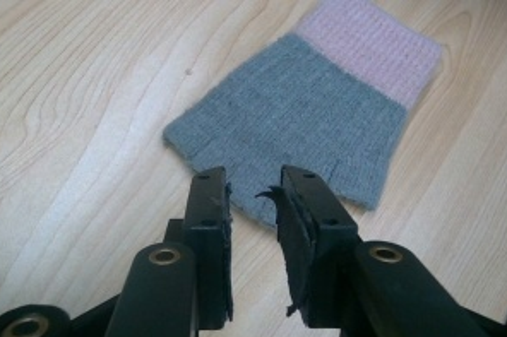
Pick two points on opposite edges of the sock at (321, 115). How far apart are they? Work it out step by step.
Physical span ≈ 10.6 cm
Endpoints: (265, 48), (382, 188)
Span in pixels = sqrt((382 - 265)^2 + (188 - 48)^2) = 182 px
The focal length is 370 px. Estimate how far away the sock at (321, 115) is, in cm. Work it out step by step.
Distance from the camera = focal length * physical span / span in pixels = 370 * 10.6 / 182 = 21.5 cm
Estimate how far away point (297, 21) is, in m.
0.239
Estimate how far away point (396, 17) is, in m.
0.248
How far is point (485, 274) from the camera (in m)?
0.199
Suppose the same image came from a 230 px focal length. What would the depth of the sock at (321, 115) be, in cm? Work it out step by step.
Distance from the camera = focal length * physical span / span in pixels = 230 * 10.6 / 182 = 13.4 cm
